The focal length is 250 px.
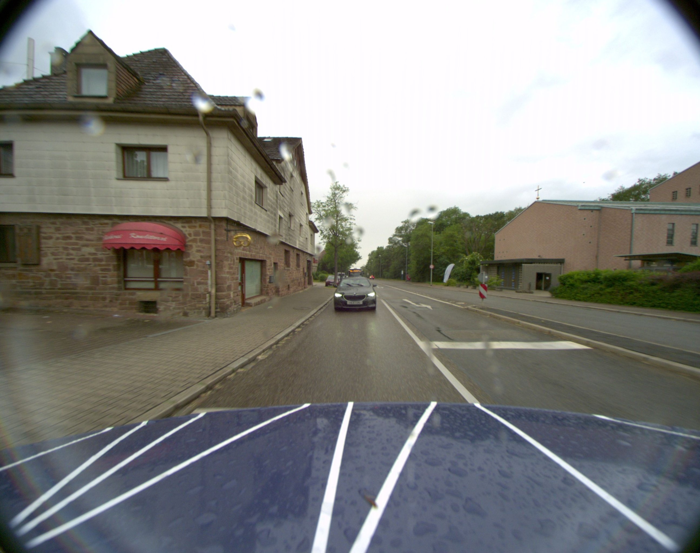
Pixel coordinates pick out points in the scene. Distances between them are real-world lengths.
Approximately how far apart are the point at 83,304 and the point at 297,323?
22.0ft

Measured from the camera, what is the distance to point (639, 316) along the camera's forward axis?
10.9m

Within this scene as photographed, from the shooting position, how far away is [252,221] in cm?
974

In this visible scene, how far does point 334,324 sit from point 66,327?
7.15 m

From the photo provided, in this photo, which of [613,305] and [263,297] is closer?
[263,297]

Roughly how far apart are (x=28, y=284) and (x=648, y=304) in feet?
85.2

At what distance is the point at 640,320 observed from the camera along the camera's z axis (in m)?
10.2

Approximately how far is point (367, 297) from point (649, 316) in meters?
12.9

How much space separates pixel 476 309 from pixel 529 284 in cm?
2424

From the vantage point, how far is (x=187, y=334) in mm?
6406

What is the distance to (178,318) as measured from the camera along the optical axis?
785cm

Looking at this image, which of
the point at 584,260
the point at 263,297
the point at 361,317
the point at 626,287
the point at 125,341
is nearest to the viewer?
the point at 125,341

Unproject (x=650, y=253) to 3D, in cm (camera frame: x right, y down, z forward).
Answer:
(3031, -256, 2493)

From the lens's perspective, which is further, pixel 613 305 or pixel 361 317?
pixel 613 305

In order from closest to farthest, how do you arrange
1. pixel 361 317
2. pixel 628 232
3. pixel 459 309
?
pixel 361 317 < pixel 459 309 < pixel 628 232

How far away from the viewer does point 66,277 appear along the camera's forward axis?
25.7ft

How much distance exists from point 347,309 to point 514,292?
2357cm

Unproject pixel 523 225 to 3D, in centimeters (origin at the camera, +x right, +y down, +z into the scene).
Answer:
(2546, -794, 3631)

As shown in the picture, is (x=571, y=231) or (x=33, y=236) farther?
(x=571, y=231)

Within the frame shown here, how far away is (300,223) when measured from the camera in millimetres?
20202

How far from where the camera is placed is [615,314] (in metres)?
11.7

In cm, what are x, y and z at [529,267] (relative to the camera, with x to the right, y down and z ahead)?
(2096, -137, 2899)

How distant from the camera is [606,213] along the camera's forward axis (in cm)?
2715
